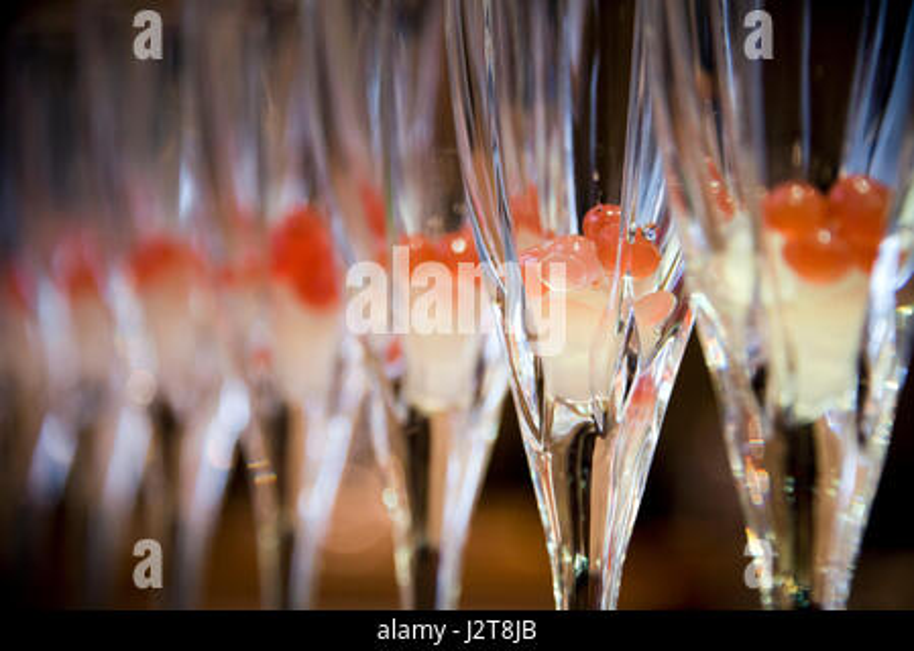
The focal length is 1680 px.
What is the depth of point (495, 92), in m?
0.294
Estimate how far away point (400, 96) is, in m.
0.331
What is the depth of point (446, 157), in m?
0.331
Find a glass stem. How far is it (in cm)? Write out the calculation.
Position in the image: (432, 499)
Edge pixels: (426, 609), (436, 413)
Apparent span = sqrt((436 - 426)^2 + (609 - 413)^2) = 196 px
Real span: about 4.0 cm
Depth = focal length * real span / apparent span = 1680 * 4.0 / 196 = 34.3 cm
